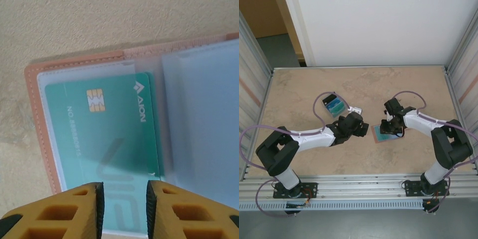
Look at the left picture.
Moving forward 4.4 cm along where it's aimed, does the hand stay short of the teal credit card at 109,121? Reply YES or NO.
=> NO.
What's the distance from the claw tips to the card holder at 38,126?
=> About 68 mm.
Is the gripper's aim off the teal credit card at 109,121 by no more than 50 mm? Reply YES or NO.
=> YES.
